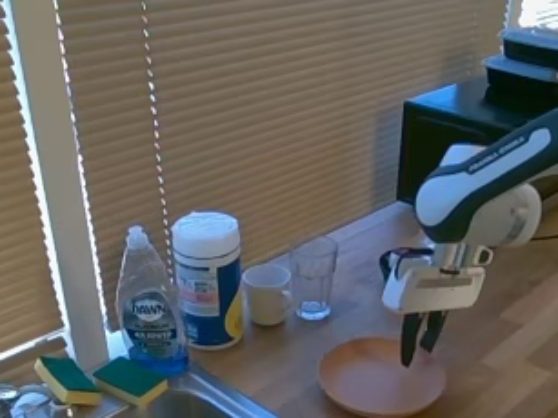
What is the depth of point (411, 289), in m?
1.06
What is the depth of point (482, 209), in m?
0.91
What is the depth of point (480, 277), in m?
1.15
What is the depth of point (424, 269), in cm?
105.8
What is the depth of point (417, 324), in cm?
110.9
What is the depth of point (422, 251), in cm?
106.2
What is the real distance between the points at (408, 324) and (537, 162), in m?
0.36
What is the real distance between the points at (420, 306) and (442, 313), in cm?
7.3
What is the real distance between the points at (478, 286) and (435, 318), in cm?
9.0
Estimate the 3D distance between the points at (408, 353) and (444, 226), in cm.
26.6
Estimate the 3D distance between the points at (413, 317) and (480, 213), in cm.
22.9
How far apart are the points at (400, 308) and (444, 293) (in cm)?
9.7
